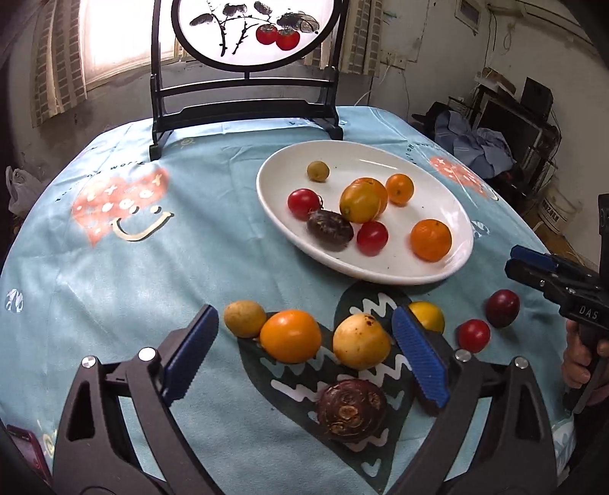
Seen from the camera, point (461, 383) lies at a depth of 5.1 cm.
Between point (469, 247) and point (295, 182), the one closer to the camera is point (469, 247).
Point (347, 47) is at a depth of 67.4 cm.
Looking through the camera, point (331, 249) is about 20.8 cm away.
Between point (417, 158) and point (445, 216), the one that lies farther from the camera is point (417, 158).
Point (331, 249) and point (347, 47) are 91.2 cm apart.
